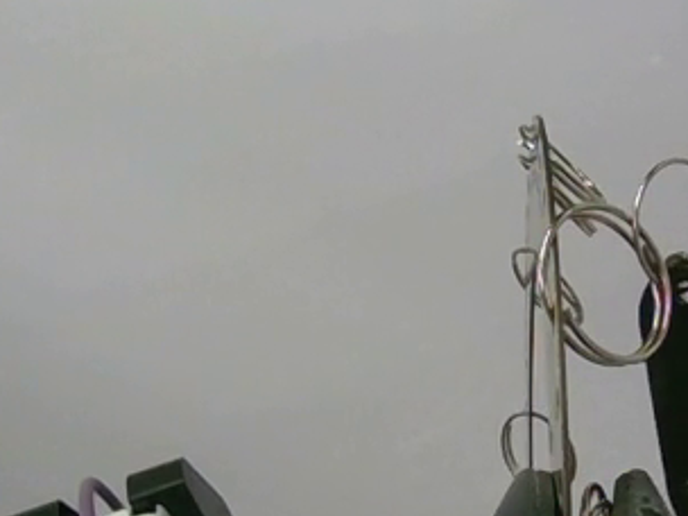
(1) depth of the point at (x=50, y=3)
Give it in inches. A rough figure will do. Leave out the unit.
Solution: 32
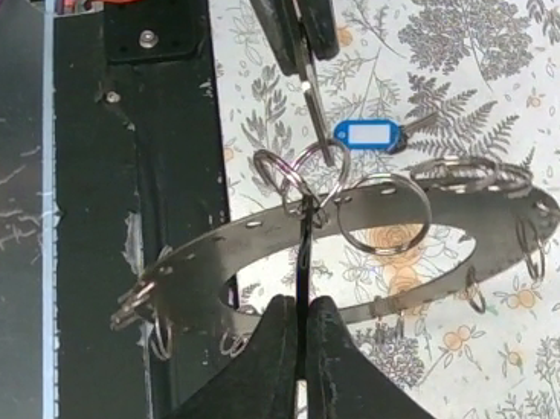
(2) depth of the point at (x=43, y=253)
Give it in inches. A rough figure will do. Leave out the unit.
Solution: 18
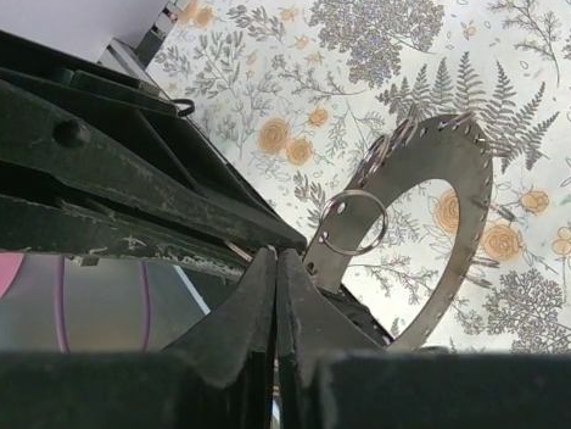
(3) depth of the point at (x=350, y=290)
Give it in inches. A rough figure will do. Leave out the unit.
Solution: 19
